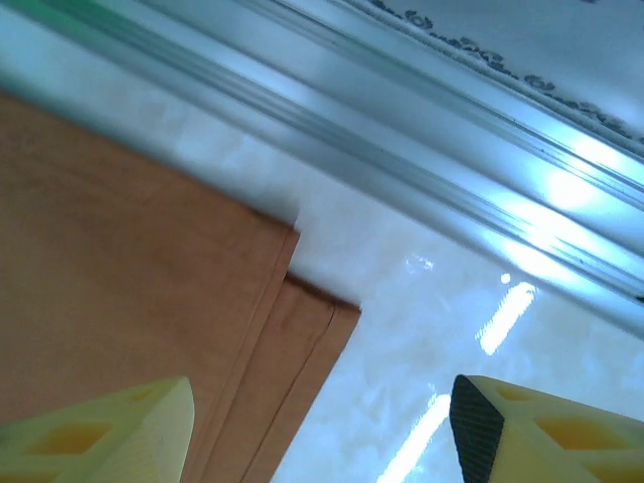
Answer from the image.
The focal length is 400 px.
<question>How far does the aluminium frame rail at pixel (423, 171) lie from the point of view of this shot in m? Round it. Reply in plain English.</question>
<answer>It's about 0.17 m away.</answer>
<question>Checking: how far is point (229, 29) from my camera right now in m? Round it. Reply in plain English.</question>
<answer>Somewhere near 0.16 m.</answer>
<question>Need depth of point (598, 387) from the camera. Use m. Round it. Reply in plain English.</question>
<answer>Around 0.17 m.</answer>
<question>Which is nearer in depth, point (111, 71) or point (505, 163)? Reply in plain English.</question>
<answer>Closer: point (111, 71)</answer>
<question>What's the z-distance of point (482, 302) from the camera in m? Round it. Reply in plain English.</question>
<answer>0.16 m from the camera.</answer>
